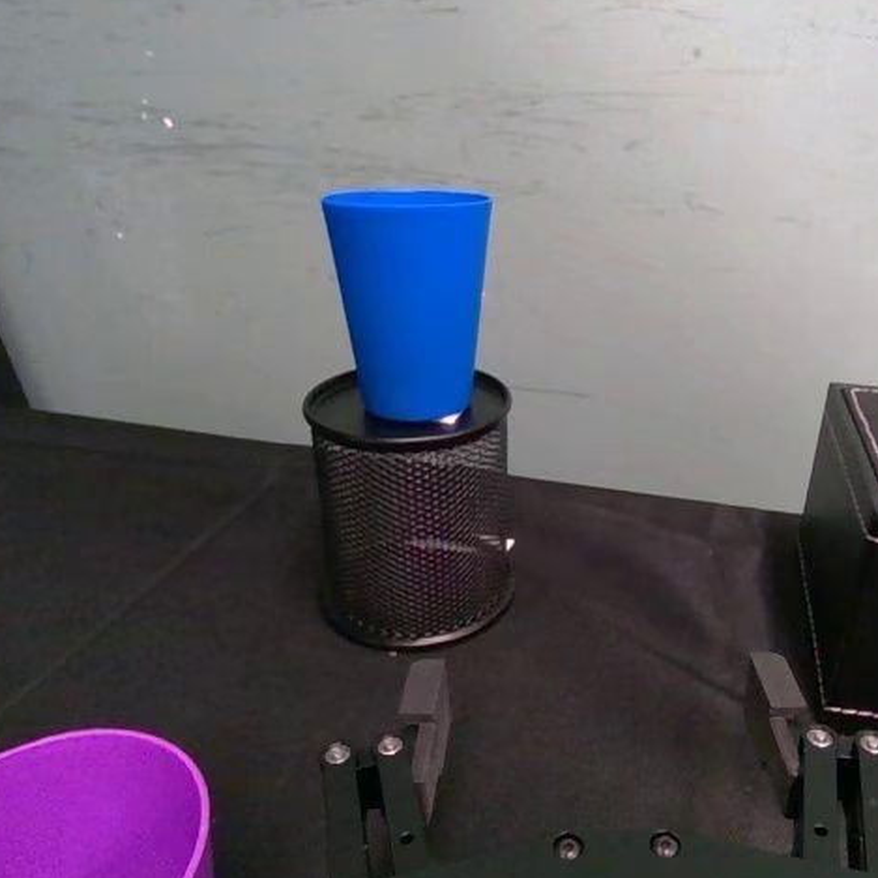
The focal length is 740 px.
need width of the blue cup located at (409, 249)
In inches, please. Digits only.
2.0
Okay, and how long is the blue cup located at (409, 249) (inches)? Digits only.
3.7
